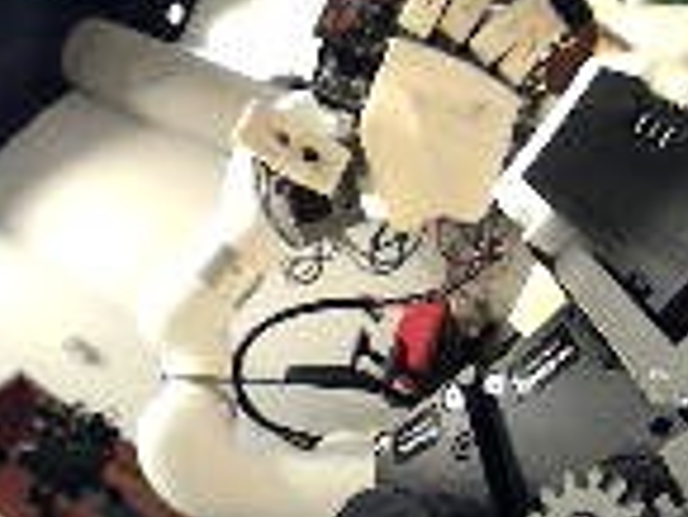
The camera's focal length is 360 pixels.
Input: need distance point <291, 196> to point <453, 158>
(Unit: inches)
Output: Approximately 5.4 inches
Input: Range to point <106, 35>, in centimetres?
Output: Approximately 252.1 centimetres
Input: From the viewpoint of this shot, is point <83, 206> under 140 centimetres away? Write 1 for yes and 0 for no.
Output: 0
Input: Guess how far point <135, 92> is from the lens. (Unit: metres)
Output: Approximately 2.674 metres
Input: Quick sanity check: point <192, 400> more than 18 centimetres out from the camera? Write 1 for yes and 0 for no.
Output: 1
